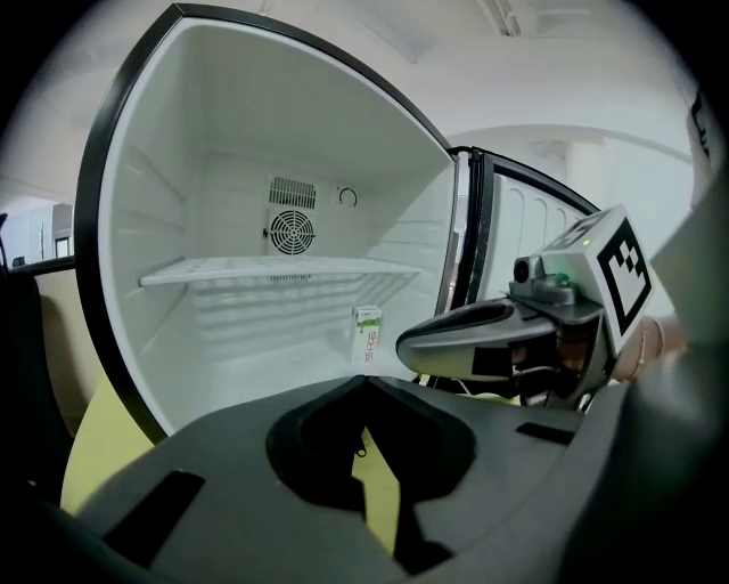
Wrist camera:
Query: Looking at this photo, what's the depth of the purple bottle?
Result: no purple bottle in this image
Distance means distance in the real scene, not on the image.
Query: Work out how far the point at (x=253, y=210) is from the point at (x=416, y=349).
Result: roughly 12.3 inches
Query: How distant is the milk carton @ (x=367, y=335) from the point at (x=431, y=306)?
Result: roughly 5.2 inches
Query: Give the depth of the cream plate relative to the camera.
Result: not visible
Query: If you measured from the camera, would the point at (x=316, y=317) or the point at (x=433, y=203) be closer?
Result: the point at (x=433, y=203)
